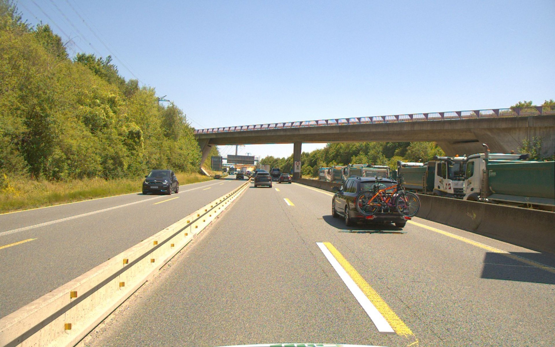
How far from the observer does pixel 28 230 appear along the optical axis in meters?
12.0

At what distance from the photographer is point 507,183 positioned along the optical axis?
1911 cm

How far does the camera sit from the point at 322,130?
7893 cm

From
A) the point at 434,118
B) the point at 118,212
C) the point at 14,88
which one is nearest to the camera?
the point at 118,212

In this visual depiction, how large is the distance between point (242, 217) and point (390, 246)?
23.4 feet

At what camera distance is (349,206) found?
13.8 meters

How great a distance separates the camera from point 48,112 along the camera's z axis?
86.8 feet

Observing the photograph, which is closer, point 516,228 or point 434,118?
point 516,228

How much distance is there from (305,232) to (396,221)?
2.33 metres

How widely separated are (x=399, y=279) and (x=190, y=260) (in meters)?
3.53

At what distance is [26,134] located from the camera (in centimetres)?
2728

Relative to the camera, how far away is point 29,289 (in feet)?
19.6

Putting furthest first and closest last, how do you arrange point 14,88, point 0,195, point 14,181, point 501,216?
point 14,88
point 14,181
point 0,195
point 501,216

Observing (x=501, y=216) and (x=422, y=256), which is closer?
(x=422, y=256)

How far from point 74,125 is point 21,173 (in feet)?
29.1

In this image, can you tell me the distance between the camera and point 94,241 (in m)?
9.99

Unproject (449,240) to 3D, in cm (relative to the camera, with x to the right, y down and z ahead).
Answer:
(397, 157, 1108)

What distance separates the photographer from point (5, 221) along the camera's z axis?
44.8ft

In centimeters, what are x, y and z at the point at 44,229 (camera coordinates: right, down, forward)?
(-612, 144, 1204)

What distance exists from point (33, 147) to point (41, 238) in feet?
62.0

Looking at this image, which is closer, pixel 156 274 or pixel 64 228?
pixel 156 274

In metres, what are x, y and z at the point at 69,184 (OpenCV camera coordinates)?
(-13.50, 0.85, 29.66)

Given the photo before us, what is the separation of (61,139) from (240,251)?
23671 mm
